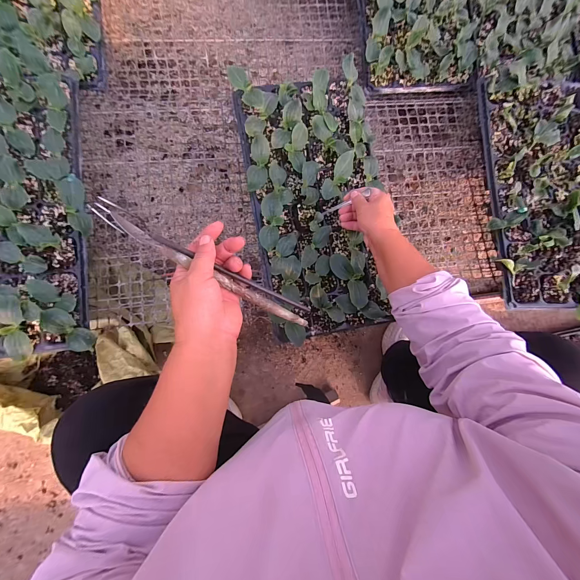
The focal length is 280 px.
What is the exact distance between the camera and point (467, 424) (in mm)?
214

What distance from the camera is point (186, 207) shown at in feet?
2.531

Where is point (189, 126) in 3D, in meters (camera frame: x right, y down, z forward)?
(-0.297, -0.484, 0.818)

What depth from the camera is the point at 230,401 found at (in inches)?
26.50

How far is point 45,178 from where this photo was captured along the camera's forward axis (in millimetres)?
473

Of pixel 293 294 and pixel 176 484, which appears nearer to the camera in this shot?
pixel 176 484

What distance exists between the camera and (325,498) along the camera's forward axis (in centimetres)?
18.0

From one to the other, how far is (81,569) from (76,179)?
0.515 metres

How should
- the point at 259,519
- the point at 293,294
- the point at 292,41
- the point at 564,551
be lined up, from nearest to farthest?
the point at 564,551 < the point at 259,519 < the point at 293,294 < the point at 292,41

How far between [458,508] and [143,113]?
1.062 m

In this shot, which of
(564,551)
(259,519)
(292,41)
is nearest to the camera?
(564,551)

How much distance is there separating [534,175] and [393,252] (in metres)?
0.422

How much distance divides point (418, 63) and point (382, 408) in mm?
716

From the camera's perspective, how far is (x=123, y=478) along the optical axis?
216mm

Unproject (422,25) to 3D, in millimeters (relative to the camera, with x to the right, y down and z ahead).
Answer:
(268, -532, 558)

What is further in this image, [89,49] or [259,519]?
[89,49]

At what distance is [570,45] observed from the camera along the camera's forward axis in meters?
0.635

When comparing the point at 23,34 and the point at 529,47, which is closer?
the point at 23,34

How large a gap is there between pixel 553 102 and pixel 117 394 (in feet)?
3.150

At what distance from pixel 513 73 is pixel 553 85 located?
0.131m

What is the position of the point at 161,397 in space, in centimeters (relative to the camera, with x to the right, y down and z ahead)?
(-10.7, 9.0, 23.2)

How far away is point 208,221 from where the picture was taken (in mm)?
758

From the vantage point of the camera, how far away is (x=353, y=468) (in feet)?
0.657
